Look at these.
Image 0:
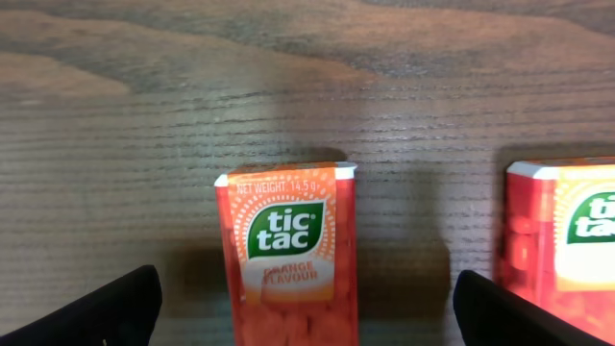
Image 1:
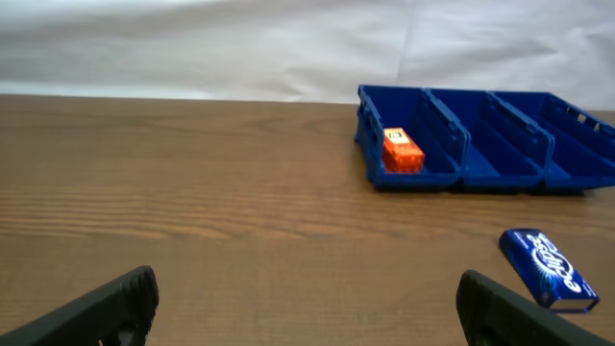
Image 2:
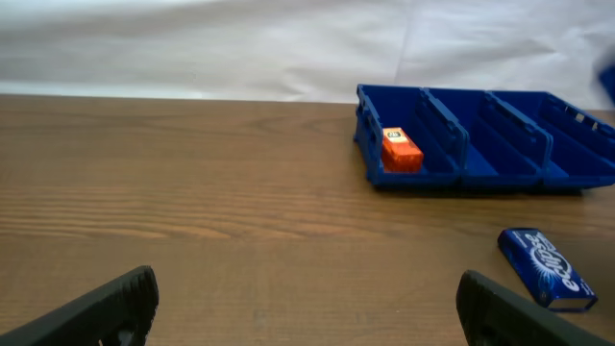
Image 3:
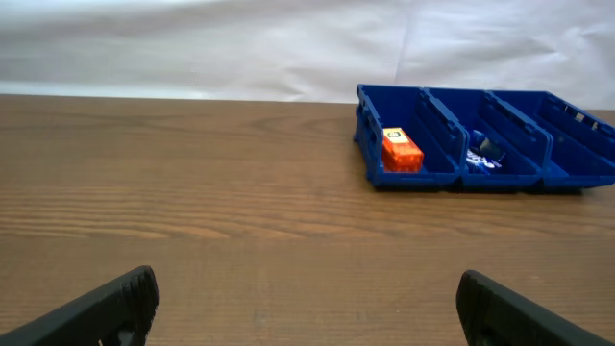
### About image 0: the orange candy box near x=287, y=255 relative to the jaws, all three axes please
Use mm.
4 mm to the left, 17 mm up, 4 mm back

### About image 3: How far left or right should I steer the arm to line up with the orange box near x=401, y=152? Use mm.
104 mm to the right

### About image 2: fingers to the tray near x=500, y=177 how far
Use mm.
approximately 364 mm

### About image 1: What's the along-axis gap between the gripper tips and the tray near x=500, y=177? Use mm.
approximately 272 mm

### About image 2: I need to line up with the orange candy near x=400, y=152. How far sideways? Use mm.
103 mm to the right

